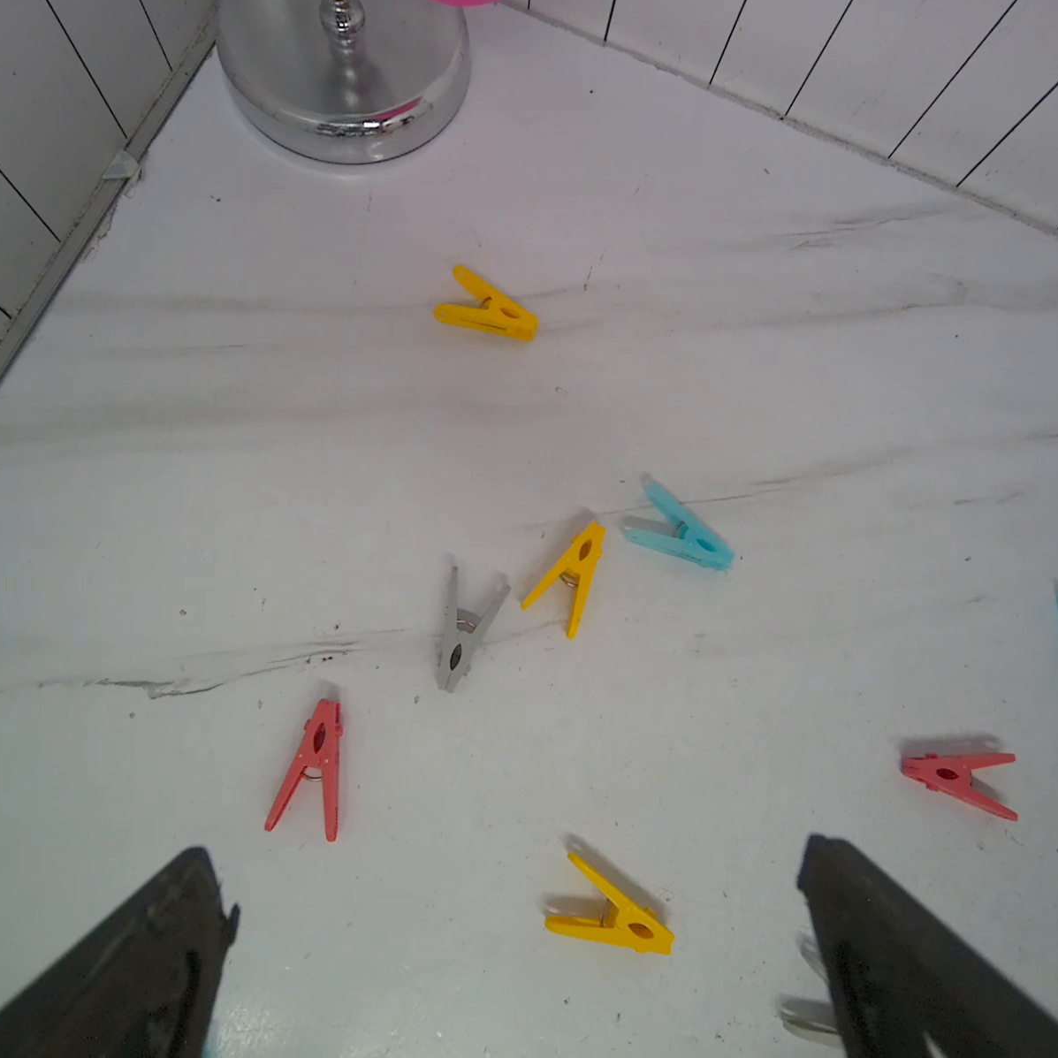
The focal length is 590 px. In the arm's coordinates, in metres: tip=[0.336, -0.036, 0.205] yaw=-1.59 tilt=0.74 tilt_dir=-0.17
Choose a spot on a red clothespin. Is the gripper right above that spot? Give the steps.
Red clothespin: at (319, 750)
Going straight down, the gripper lands at: (439, 753)
Error right in the image ~ -0.054 m
Error up in the image ~ 0.002 m
Image right, in the arm's axes = (cos(yaw), sin(yaw)) = (cos(-1.59), sin(-1.59)) = (-0.019, -1.000)
Image up, in the arm's axes = (-sin(yaw), cos(yaw)) = (1.000, -0.019)
Move = error right * image right + error up * image up = -0.054 * (-0.019, -1.000) + 0.002 * (1.000, -0.019) = (0.003, 0.054) m
New position = tip + move = (0.336, -0.036) + (0.003, 0.054) = (0.339, 0.018) m
Length of the move = sqrt(0.003**2 + 0.054**2) = 0.054 m
Lined up (within 0.02 m)? 0.054 >= 0.02, so no
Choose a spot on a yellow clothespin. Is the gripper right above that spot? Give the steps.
Yellow clothespin: at (631, 927)
Going straight down, the gripper lands at: (439, 753)
Error right in the image ~ 0.086 m
Error up in the image ~ -0.070 m
Image right, in the arm's axes = (cos(yaw), sin(yaw)) = (cos(-1.59), sin(-1.59)) = (-0.019, -1.000)
Image up, in the arm's axes = (-sin(yaw), cos(yaw)) = (1.000, -0.019)
Move = error right * image right + error up * image up = 0.086 * (-0.019, -1.000) + (-0.070) * (1.000, -0.019) = (-0.072, -0.085) m
New position = tip + move = (0.336, -0.036) + (-0.072, -0.085) = (0.264, -0.121) m
Length of the move = sqrt((-0.072)**2 + (-0.085)**2) = 0.111 m
Lined up (within 0.02 m)? 0.111 >= 0.02, so no
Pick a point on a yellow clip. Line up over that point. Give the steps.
Yellow clip: at (501, 319)
Going straight down, the gripper lands at: (439, 753)
Error right in the image ~ 0.030 m
Error up in the image ~ 0.211 m
Image right, in the arm's axes = (cos(yaw), sin(yaw)) = (cos(-1.59), sin(-1.59)) = (-0.019, -1.000)
Image up, in the arm's axes = (-sin(yaw), cos(yaw)) = (1.000, -0.019)
Move = error right * image right + error up * image up = 0.030 * (-0.019, -1.000) + 0.211 * (1.000, -0.019) = (0.210, -0.034) m
New position = tip + move = (0.336, -0.036) + (0.210, -0.034) = (0.546, -0.070) m
Length of the move = sqrt(0.210**2 + (-0.034)**2) = 0.213 m
Lined up already (within 0.02 m)? 0.213 >= 0.02, so no
